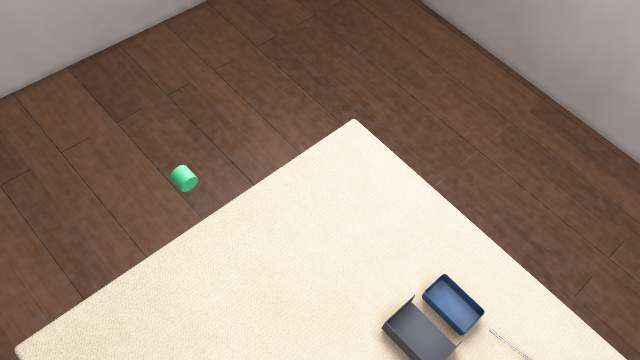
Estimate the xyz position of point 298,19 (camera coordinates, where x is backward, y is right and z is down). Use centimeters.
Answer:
(-324.4, -12.0, -89.3)

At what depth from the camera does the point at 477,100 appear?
10.001 ft

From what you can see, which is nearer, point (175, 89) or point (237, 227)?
point (237, 227)

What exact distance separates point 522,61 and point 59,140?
236.3 centimetres

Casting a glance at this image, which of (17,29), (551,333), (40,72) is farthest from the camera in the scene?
(40,72)

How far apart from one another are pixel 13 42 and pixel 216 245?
5.378ft

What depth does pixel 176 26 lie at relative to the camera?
311.3cm

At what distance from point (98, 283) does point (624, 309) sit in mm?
2172

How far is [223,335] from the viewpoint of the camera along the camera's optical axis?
148.2cm

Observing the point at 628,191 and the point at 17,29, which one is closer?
the point at 17,29

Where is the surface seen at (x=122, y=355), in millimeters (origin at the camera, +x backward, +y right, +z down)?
(-1429, -484, 430)

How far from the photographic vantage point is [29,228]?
2385 millimetres

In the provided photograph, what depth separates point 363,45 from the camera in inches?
125.39

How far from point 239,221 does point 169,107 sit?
1.33 meters

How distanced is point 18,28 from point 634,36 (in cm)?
272.2

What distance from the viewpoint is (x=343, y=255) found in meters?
1.64

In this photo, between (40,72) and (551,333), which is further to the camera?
(40,72)

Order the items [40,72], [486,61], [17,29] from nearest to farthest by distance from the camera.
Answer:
1. [17,29]
2. [40,72]
3. [486,61]

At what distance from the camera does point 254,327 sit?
150.2cm

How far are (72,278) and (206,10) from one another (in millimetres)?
1644

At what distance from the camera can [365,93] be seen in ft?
9.81

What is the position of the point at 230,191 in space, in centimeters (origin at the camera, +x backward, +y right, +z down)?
(-258.3, -39.7, 5.1)

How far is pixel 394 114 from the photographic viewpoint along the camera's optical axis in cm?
293.4
